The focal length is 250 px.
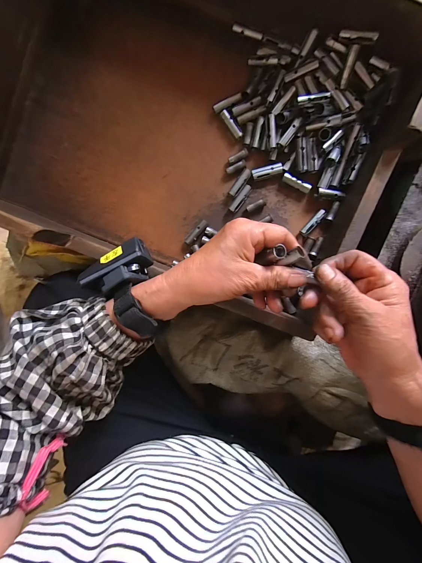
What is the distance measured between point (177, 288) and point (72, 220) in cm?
21.3

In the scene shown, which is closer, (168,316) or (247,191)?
(168,316)

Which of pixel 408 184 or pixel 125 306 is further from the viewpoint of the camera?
pixel 408 184

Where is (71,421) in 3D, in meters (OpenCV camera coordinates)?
(-0.131, 0.131, 0.232)

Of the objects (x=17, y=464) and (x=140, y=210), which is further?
(x=140, y=210)

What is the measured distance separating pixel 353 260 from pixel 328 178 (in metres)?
0.13

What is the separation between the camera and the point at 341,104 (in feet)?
0.90

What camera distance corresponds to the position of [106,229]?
0.33 m

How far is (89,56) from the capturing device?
1.004 ft

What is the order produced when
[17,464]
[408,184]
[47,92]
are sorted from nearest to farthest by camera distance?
[17,464] → [408,184] → [47,92]

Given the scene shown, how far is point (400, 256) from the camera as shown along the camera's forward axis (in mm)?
278

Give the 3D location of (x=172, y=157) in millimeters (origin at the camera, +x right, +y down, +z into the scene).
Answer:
(-50, -161, 320)

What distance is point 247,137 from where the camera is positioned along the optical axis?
30.5 cm

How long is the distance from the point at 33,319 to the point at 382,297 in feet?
1.10

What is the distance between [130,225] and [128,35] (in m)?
0.23

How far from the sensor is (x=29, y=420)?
8.59 inches

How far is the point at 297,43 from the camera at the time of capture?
291 mm

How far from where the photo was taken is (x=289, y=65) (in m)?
0.29

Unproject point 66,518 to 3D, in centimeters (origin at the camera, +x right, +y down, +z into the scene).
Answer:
(-11.7, 19.2, 20.0)

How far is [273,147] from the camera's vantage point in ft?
0.97

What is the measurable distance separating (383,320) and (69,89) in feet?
1.44

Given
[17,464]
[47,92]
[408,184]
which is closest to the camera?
[17,464]

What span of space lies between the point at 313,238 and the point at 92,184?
0.977 ft
